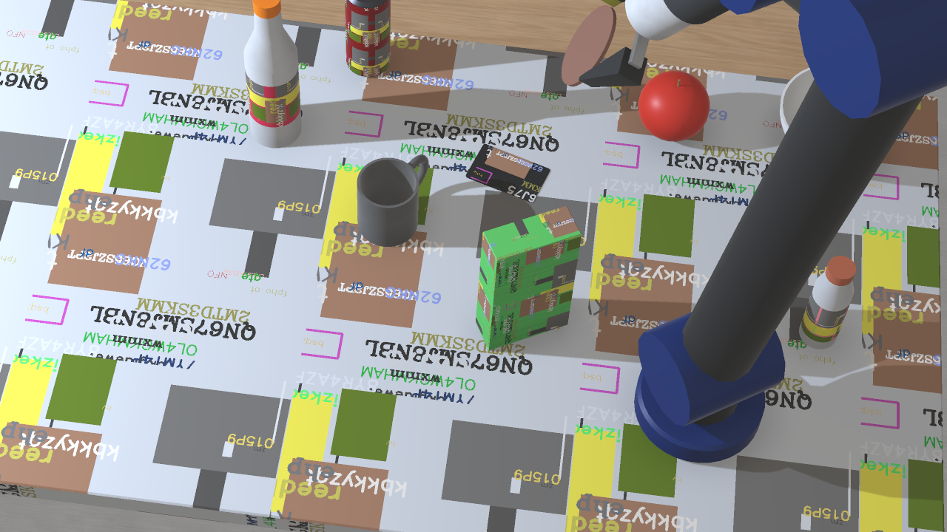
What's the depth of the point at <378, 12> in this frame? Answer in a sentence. The depth is 7.3 feet.
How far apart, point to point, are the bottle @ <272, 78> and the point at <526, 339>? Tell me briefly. Around 1.3 feet, point to point.
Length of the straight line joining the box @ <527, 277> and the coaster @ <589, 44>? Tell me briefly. About 0.8 feet.
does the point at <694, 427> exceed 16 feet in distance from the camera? no
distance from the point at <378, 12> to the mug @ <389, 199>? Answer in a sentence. My estimate is 0.7 feet.
